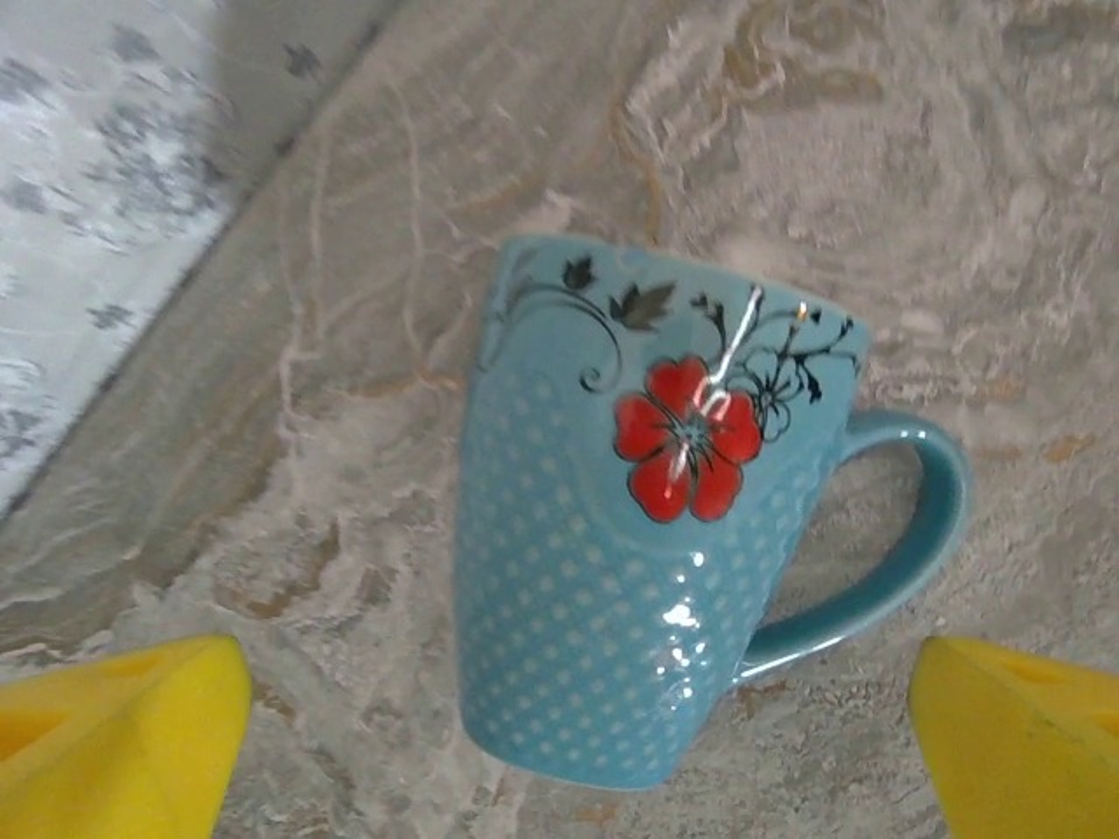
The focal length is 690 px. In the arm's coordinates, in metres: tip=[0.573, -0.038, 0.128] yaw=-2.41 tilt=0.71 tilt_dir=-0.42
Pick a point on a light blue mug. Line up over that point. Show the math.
Light blue mug: pixel (656, 544)
Going straight down, the gripper lands at: (641, 646)
Gap right in the image ≈ 0.004 m
Gap up in the image ≈ 0.018 m
Image right, in the arm's axes = (cos(yaw), sin(yaw)) = (cos(-2.41), sin(-2.41)) = (-0.744, -0.668)
Image up, in the arm's axes = (-sin(yaw), cos(yaw)) = (0.668, -0.744)
Move = gap right · image right + gap up · image up = 0.004 · (-0.744, -0.668) + 0.018 · (0.668, -0.744) = (0.009, -0.016) m
Goal = tip + move = (0.573, -0.038) + (0.009, -0.016) = (0.582, -0.054) m
Distance to move = √(0.009² + (-0.016)²) = 0.018 m
Already lined up (within 0.02 m)? 0.018 < 0.02, so yes
